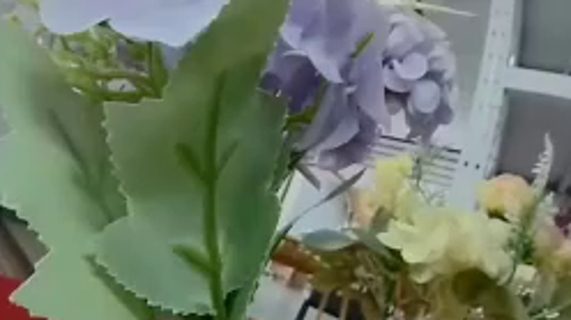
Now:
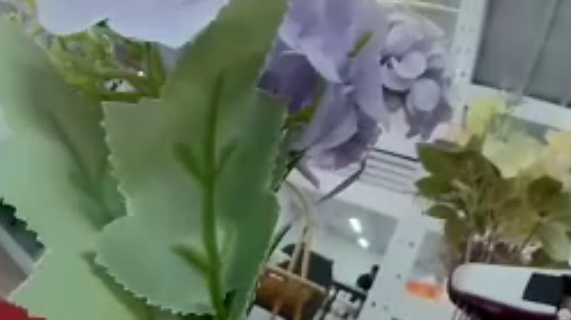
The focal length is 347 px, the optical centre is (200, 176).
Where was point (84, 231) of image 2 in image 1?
moved
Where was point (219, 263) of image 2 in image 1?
moved
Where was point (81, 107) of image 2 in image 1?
moved
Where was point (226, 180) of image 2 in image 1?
moved
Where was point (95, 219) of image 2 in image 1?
moved
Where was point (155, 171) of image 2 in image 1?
moved
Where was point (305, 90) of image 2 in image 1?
moved
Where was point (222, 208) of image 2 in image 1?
moved
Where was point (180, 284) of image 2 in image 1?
moved
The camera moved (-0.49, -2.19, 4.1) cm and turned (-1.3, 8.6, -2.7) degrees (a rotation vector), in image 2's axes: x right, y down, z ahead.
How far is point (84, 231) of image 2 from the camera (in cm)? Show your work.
Same point in image 1: it moved, so can't triangulate
Depth by eye ≈ 9.3 cm
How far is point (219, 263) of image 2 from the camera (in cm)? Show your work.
Same point in image 1: it moved, so can't triangulate
Depth by eye ≈ 8.9 cm
